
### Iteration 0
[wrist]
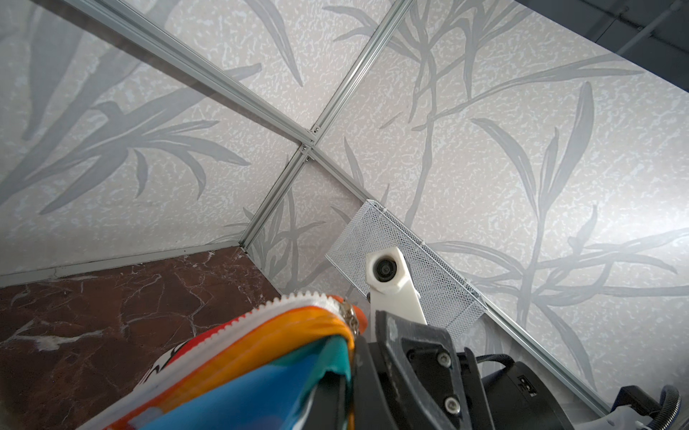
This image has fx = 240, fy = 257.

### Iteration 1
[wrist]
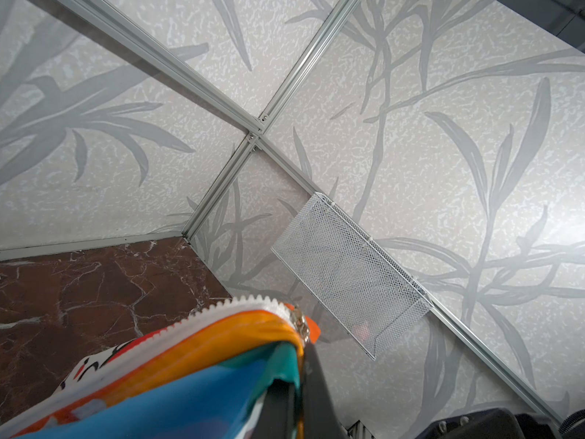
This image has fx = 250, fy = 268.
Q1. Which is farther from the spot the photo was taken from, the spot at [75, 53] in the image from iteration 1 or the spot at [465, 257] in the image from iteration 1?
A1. The spot at [465, 257] in the image from iteration 1.

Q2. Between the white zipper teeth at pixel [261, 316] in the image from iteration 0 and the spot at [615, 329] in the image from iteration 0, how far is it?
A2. Approx. 79.7 cm.

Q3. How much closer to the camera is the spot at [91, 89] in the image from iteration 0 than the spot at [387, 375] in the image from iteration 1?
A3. 34.6 cm.

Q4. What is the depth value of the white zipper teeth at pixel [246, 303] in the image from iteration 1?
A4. Approx. 10.4 cm.

